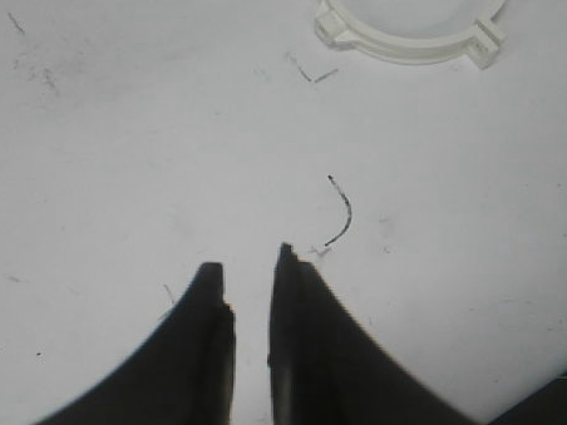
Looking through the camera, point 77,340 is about 33.2 centimeters away.
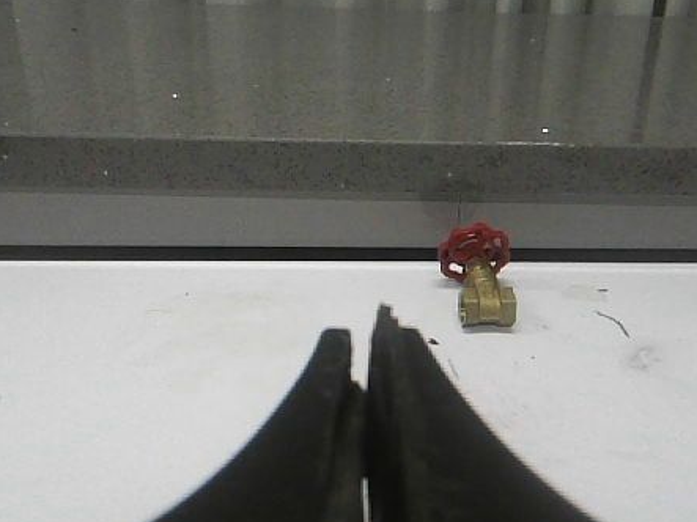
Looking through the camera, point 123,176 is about 55.3 centimeters away.
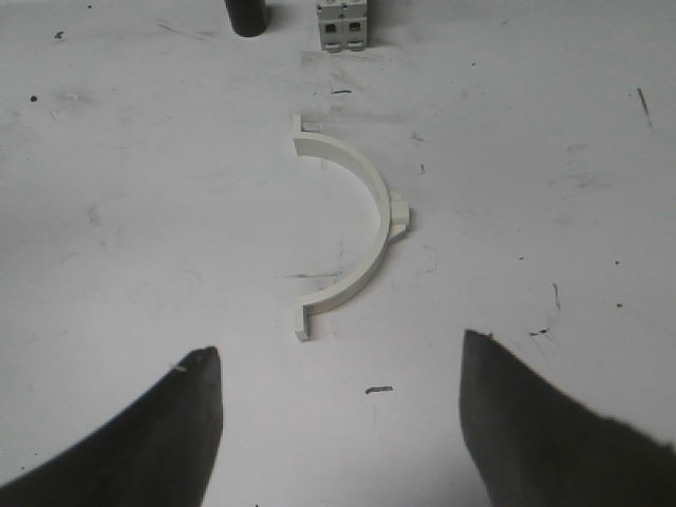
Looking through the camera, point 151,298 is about 32.5 centimeters away.
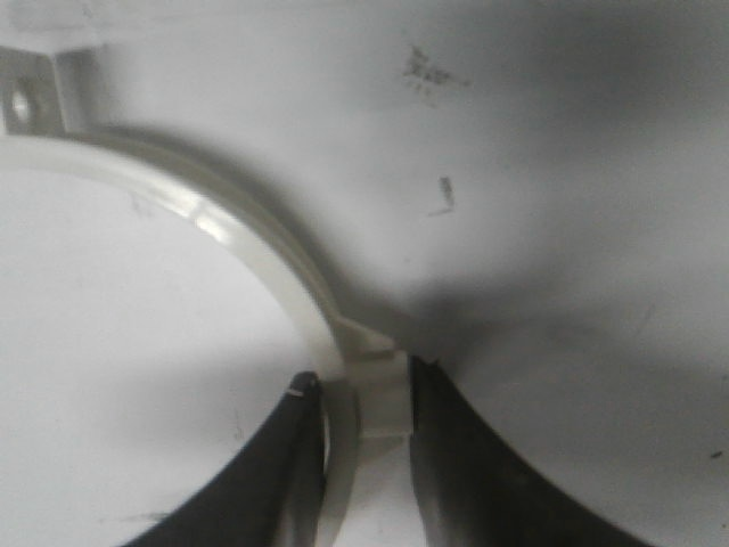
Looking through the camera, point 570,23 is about 11.0 centimeters away.
